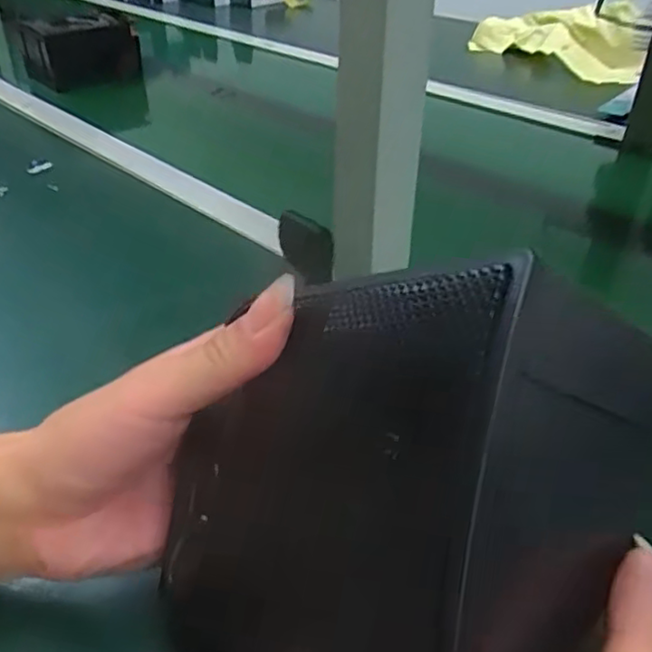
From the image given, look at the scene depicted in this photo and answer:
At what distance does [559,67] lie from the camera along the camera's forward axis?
102.2 cm

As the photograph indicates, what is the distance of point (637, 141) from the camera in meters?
0.794

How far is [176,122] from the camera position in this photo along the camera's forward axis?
5.377 ft

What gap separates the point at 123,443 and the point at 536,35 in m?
1.090

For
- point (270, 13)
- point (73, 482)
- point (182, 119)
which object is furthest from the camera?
point (182, 119)

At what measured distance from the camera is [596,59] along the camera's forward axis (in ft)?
3.250

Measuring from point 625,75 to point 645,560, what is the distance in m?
0.957

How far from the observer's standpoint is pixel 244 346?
0.719 feet

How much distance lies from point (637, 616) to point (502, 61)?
1.082 metres

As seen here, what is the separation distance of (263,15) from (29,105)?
0.695 m

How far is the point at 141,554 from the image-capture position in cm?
25.0

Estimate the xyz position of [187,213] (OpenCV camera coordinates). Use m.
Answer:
(-0.129, -0.104, 0.612)

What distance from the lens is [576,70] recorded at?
3.295ft

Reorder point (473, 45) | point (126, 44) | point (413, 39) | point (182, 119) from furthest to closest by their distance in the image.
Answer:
point (182, 119)
point (473, 45)
point (413, 39)
point (126, 44)

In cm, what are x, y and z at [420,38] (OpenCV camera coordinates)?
(14.4, -44.1, 104.4)

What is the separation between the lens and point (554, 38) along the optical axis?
3.555 ft

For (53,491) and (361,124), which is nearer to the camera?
(53,491)

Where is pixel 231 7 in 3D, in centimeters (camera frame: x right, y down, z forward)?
(-19.9, -66.2, 139.5)

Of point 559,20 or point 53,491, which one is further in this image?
point 559,20

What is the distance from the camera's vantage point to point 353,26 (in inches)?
34.88

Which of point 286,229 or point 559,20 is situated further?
point 559,20

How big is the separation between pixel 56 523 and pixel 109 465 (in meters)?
0.036

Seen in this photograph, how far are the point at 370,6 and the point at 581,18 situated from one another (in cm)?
40.6
